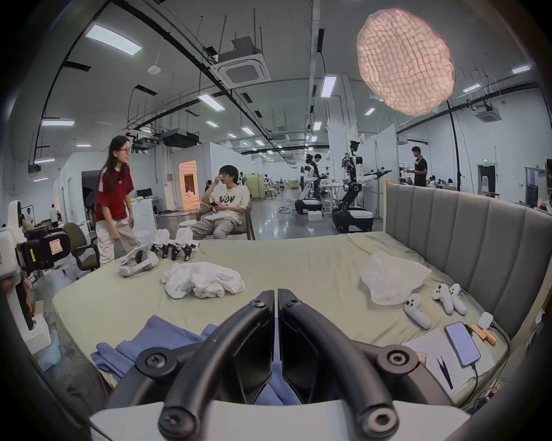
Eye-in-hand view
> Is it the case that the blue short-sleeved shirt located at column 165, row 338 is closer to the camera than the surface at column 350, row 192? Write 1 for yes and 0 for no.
1
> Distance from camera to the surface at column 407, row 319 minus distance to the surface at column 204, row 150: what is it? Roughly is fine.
Approx. -6.3 metres.
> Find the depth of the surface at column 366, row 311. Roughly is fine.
Approx. 0.4 metres.
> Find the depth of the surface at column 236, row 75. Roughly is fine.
Approx. 2.6 metres.
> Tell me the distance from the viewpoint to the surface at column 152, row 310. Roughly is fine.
Approx. 0.5 metres.
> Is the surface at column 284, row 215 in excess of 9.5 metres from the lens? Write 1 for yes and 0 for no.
0
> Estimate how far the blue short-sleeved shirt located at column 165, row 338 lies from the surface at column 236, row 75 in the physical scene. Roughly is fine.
Approx. 4.1 metres.
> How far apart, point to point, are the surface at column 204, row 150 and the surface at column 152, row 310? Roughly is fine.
Approx. 7.6 metres.
